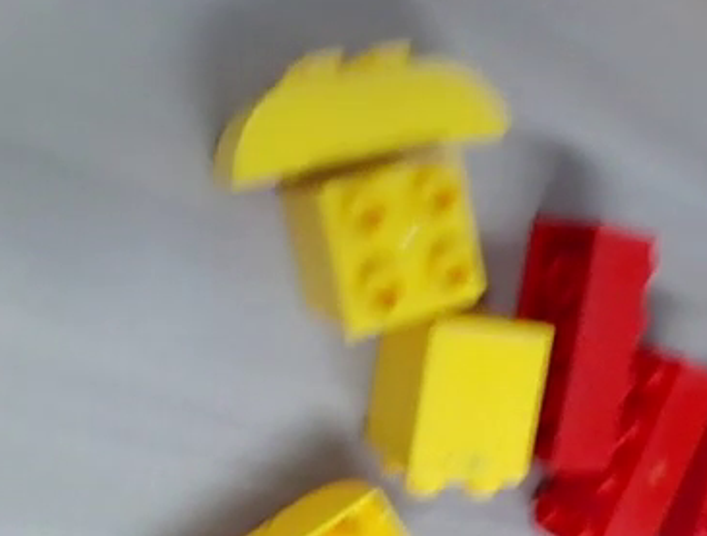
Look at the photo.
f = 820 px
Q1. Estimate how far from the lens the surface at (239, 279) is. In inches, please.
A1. 7.8 in

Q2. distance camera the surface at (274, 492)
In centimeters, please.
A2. 20.7 cm

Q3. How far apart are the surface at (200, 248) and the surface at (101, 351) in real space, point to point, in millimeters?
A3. 34 mm

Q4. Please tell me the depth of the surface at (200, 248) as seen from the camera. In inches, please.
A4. 7.7 in

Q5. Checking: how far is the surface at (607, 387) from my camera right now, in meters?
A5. 0.201 m

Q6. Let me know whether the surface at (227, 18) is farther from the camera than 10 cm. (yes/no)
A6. yes

